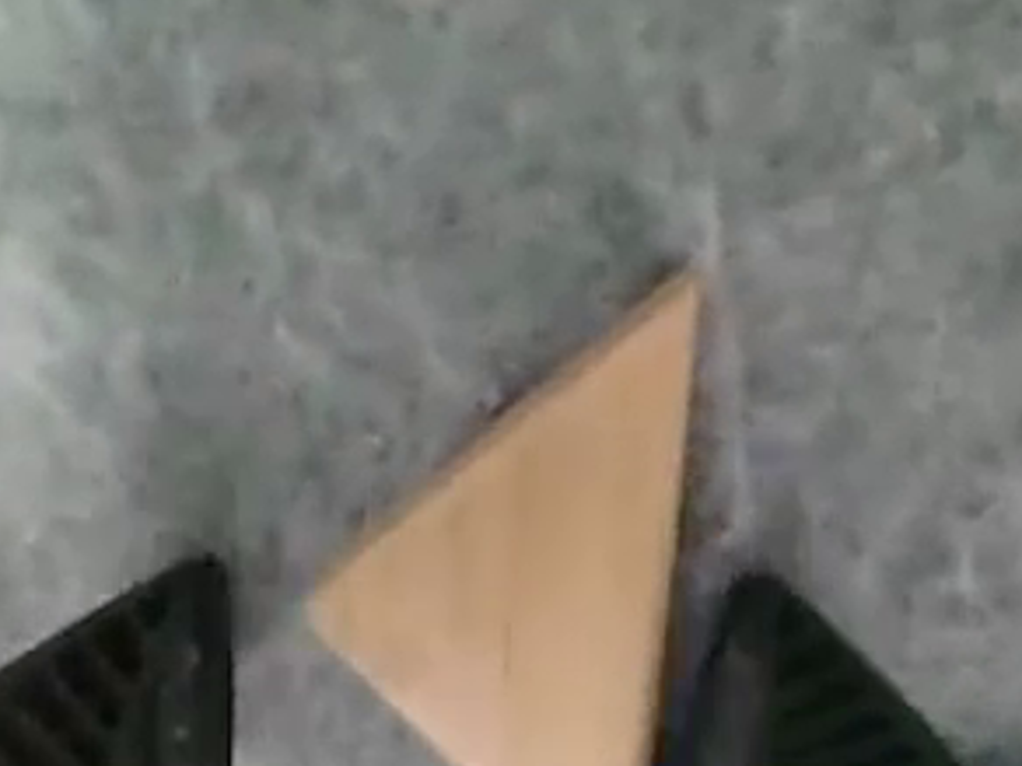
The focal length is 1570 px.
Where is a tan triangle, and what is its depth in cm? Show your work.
Position in the image: (505, 606)
Endpoints: (342, 569), (665, 606)
Apparent span = sqrt((665 - 342)**2 + (606 - 569)**2) = 325 px
Actual span ~ 2.3 cm
Distance from the camera = focal length * actual span / apparent span = 1570 * 2.3 / 325 = 11.1 cm
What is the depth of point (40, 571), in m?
0.120
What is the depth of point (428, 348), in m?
0.112
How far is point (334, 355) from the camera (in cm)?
11.2
